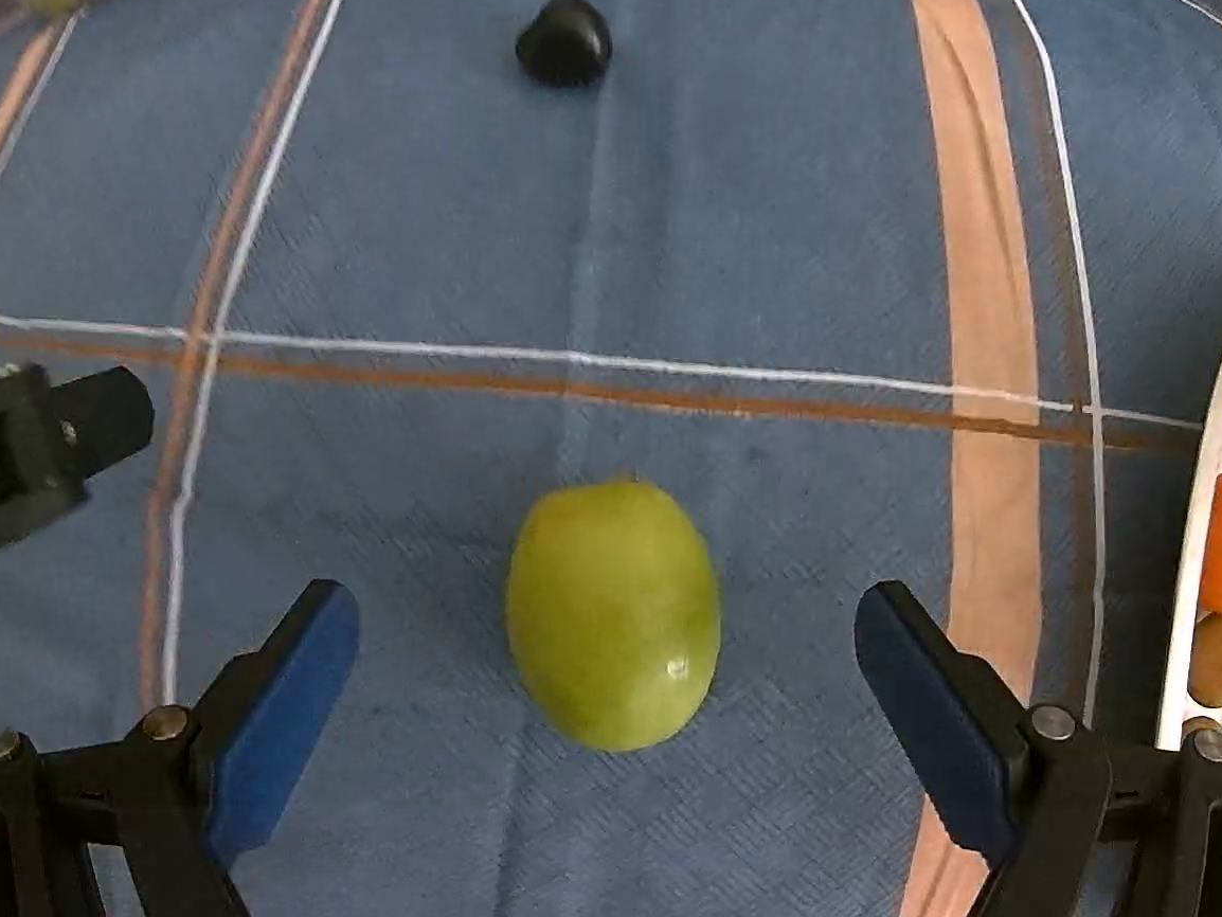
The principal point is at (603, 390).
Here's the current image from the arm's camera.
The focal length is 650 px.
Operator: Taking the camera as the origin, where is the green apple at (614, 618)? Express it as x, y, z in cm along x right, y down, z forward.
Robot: [0.2, 3.4, 10.2]
